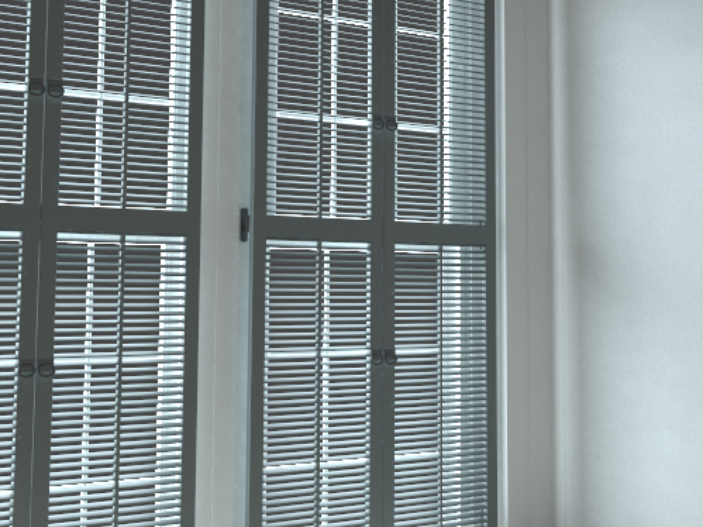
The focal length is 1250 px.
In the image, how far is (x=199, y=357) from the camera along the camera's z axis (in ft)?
10.9

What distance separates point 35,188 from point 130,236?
33 centimetres

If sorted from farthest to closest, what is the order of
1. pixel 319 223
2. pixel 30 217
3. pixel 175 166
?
pixel 319 223
pixel 175 166
pixel 30 217

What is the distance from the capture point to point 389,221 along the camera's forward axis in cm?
362

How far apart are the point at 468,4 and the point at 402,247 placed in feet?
2.65

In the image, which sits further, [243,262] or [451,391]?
[451,391]

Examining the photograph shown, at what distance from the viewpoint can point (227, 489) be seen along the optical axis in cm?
337

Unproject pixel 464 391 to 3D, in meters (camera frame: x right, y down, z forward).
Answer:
(0.34, 0.38, 3.78)

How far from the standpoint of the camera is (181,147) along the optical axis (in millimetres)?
3314

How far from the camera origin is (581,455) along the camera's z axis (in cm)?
387

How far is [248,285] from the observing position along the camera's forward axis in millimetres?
3416

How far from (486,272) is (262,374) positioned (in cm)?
83

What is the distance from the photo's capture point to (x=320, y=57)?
3.49 metres

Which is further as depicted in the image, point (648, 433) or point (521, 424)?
point (521, 424)

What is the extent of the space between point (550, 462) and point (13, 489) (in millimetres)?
1731

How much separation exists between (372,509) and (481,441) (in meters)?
0.48

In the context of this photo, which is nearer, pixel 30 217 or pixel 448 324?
pixel 30 217

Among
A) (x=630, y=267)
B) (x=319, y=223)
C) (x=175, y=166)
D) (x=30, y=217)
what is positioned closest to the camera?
(x=30, y=217)

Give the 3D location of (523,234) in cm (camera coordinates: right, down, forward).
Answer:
(54, -9, 395)

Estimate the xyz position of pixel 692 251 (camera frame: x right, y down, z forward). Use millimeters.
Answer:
(964, -34, 3518)

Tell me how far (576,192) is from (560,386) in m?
0.61

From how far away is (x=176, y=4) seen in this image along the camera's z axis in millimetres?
3314

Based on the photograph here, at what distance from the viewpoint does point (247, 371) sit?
341 cm
